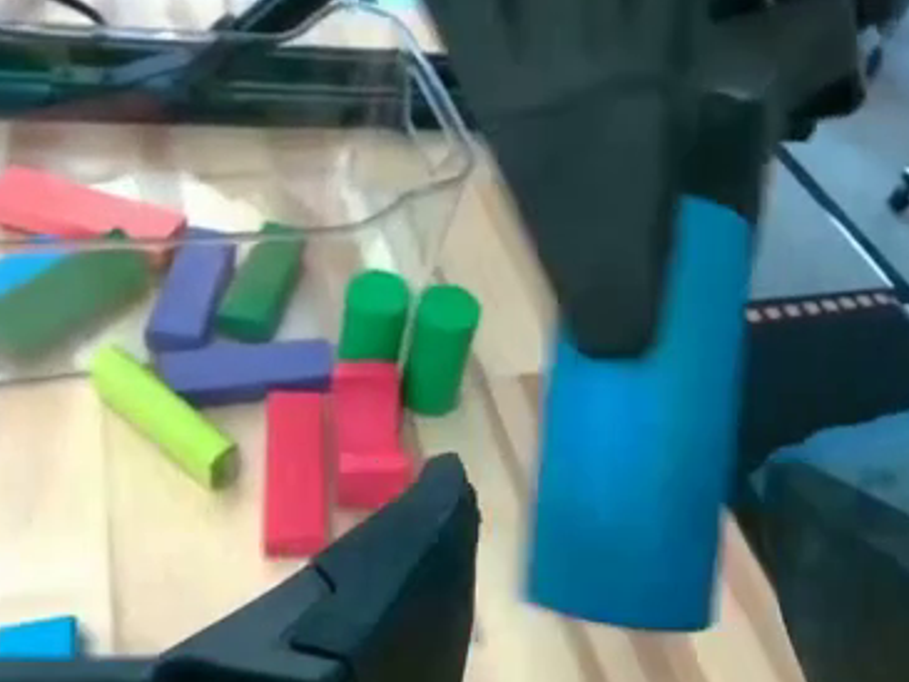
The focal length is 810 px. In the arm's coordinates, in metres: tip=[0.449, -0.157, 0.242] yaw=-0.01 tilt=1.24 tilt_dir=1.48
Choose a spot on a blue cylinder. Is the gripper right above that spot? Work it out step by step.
Blue cylinder: pixel (641, 414)
Going straight down, the gripper lands at: (618, 507)
Offset right in the image ≈ 0.001 m
Offset up in the image ≈ 0.009 m
Image right, in the arm's axes = (cos(yaw), sin(yaw)) = (cos(-0.01), sin(-0.01)) = (1.000, -0.010)
Image up, in the arm's axes = (-sin(yaw), cos(yaw)) = (0.010, 1.000)
Move = offset right * image right + offset up * image up = 0.001 * (1.000, -0.010) + 0.009 * (0.010, 1.000) = (0.001, 0.009) m
Goal = tip + move = (0.449, -0.157) + (0.001, 0.009) = (0.450, -0.148) m
Length of the move = sqrt(0.001^2 + 0.009^2) = 0.009 m
Lined up (within 0.02 m)? 0.009 < 0.02, so yes
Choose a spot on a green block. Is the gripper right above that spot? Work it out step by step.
Green block: pixel (265, 282)
Going straight down, the gripper lands at: (618, 507)
Offset right in the image ≈ -0.107 m
Offset up in the image ≈ 0.234 m
Image right, in the arm's axes = (cos(yaw), sin(yaw)) = (cos(-0.01), sin(-0.01)) = (1.000, -0.010)
Image up, in the arm's axes = (-sin(yaw), cos(yaw)) = (0.010, 1.000)
Move = offset right * image right + offset up * image up = -0.107 * (1.000, -0.010) + 0.234 * (0.010, 1.000) = (-0.105, 0.235) m
Goal = tip + move = (0.449, -0.157) + (-0.105, 0.235) = (0.344, 0.078) m
Length of the move = sqrt((-0.105)^2 + 0.235^2) = 0.257 m
Lined up (within 0.02 m)? 0.257 >= 0.02, so no
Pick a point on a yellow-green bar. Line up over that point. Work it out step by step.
Yellow-green bar: pixel (130, 389)
Going straight down, the gripper lands at: (618, 507)
Offset right in the image ≈ -0.148 m
Offset up in the image ≈ 0.179 m
Image right, in the arm's axes = (cos(yaw), sin(yaw)) = (cos(-0.01), sin(-0.01)) = (1.000, -0.010)
Image up, in the arm's axes = (-sin(yaw), cos(yaw)) = (0.010, 1.000)
Move = offset right * image right + offset up * image up = -0.148 * (1.000, -0.010) + 0.179 * (0.010, 1.000) = (-0.146, 0.180) m
Goal = tip + move = (0.449, -0.157) + (-0.146, 0.180) = (0.303, 0.023) m
Length of the move = sqrt((-0.146)^2 + 0.180^2) = 0.232 m
Lined up already (within 0.02 m)? 0.232 >= 0.02, so no
